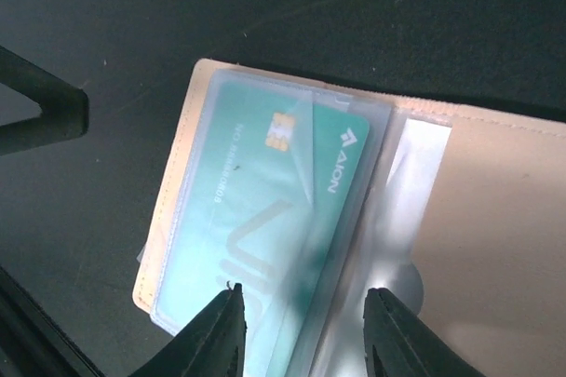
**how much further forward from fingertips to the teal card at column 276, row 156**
3.2 cm

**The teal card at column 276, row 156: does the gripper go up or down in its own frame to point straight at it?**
up

